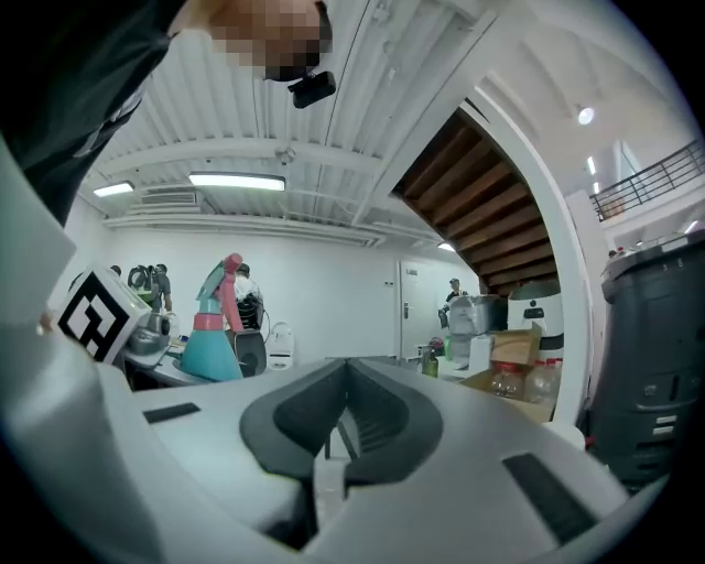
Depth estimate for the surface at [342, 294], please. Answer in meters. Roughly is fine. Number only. 2.93
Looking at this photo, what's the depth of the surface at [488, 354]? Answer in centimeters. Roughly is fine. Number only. 99
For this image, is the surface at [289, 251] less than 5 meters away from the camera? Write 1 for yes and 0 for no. 1
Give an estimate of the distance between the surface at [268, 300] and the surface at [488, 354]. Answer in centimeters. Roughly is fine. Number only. 289
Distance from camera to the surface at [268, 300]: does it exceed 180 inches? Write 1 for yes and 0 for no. 0
